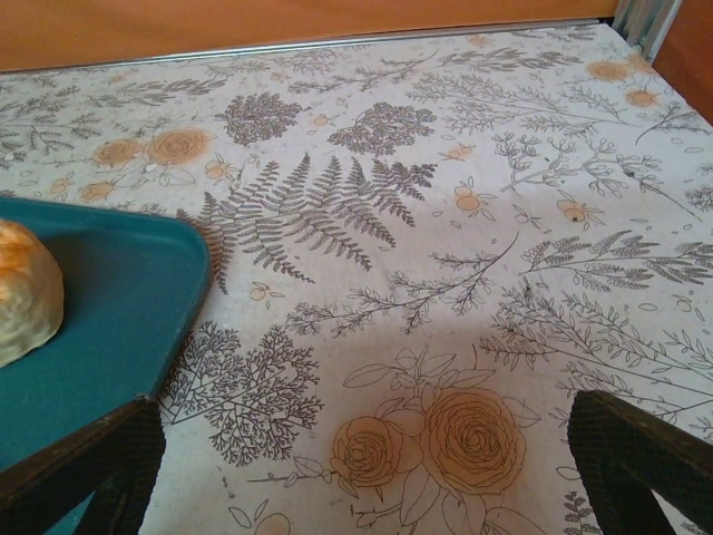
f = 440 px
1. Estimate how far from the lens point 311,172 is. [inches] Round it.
About 10 inches from the camera.
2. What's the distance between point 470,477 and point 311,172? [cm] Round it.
19 centimeters or so.
